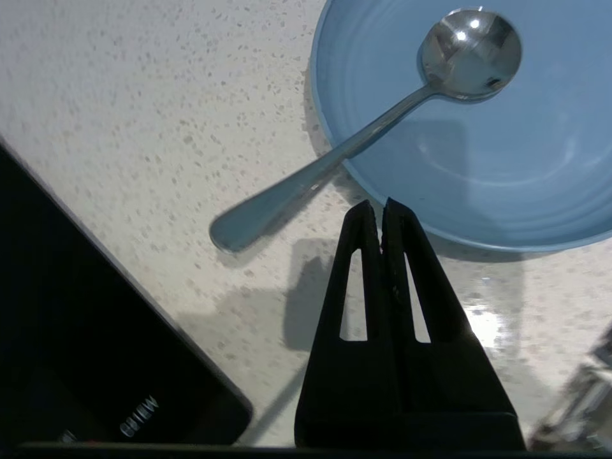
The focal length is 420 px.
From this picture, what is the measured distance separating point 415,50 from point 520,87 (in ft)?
0.196

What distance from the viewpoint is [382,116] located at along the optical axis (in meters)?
0.205

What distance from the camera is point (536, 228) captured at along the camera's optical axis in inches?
7.41

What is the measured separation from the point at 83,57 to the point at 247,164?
12.4 cm

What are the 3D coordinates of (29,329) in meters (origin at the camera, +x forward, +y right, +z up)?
(0.218, -0.139, -0.051)

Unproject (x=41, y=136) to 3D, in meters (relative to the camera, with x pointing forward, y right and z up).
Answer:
(0.248, -0.150, 0.053)

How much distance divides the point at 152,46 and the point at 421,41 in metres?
0.157

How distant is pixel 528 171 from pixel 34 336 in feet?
0.862

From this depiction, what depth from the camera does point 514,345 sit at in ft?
0.612

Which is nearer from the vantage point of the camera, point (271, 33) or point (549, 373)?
point (549, 373)

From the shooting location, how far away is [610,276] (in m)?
0.184

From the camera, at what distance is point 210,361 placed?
0.692 ft

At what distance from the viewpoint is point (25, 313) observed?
0.723 ft

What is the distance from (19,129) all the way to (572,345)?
1.041 feet

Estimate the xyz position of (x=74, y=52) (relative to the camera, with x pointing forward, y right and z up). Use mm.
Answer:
(259, -138, 106)

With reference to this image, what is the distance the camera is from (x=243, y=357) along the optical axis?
0.670ft

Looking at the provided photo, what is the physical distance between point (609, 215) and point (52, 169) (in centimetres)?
29.1

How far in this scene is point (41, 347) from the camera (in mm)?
215

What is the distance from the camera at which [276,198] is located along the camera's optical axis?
20.0cm
